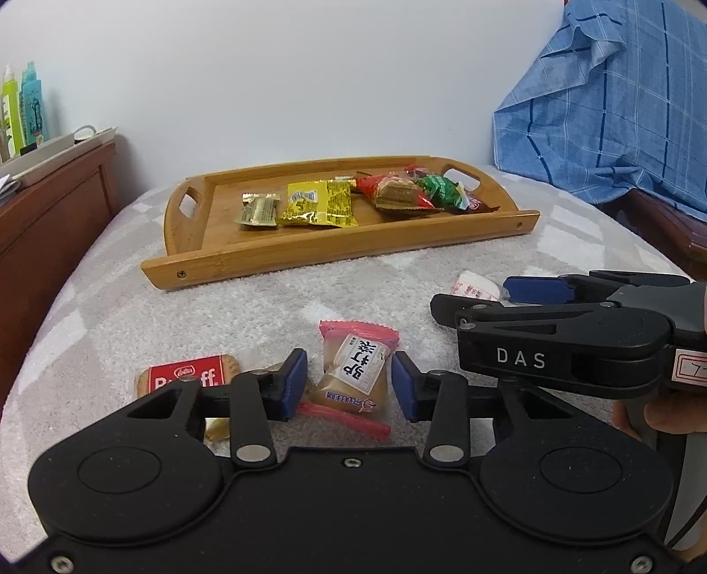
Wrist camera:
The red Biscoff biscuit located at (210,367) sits 17.2 cm from the camera.
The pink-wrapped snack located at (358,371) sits 14.4 cm from the camera.
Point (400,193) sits 29.4 cm from the camera.
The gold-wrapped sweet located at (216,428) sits 13.1 cm from the camera.
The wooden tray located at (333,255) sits 26.4 cm from the camera.
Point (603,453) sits 4.8 cm from the camera.
